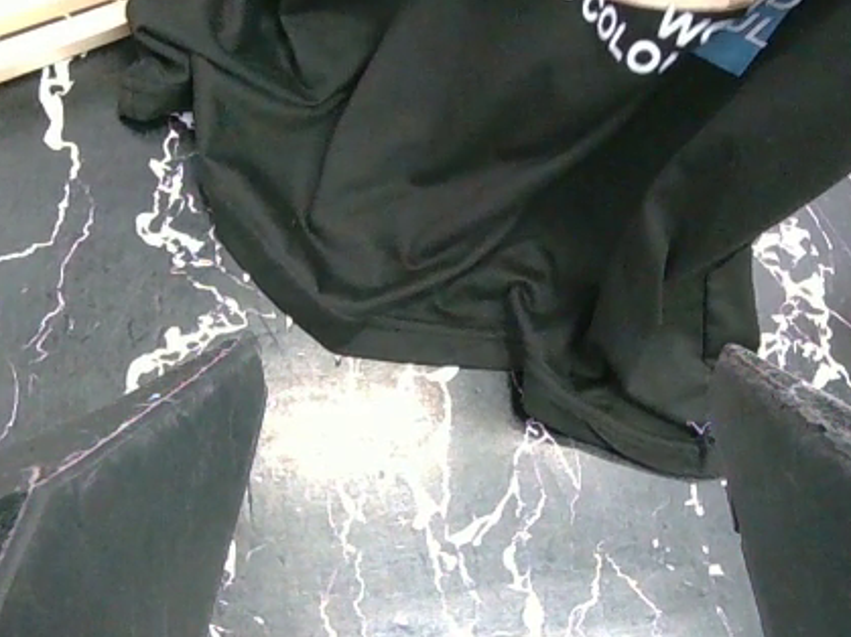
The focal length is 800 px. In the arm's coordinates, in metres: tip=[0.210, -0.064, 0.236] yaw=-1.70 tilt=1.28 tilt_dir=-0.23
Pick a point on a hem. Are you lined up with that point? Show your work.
Hem: at (417, 339)
Where the gripper would land if it went straight down: (328, 485)
Gap right in the picture ≈ 0.036 m
Gap up in the picture ≈ 0.067 m
Picture right, in the arm's axes = (cos(yaw), sin(yaw)) = (cos(-1.70), sin(-1.70)) = (-0.129, -0.992)
Picture up, in the arm's axes = (-sin(yaw), cos(yaw)) = (0.992, -0.129)
Move = gap right · picture right + gap up · picture up = 0.036 · (-0.129, -0.992) + 0.067 · (0.992, -0.129) = (0.062, -0.044) m
New position = tip + move = (0.210, -0.064) + (0.062, -0.044) = (0.272, -0.108) m
Length of the move = √(0.062² + (-0.044)²) = 0.076 m
Lined up (within 0.02 m)? 0.076 ≥ 0.02, so no
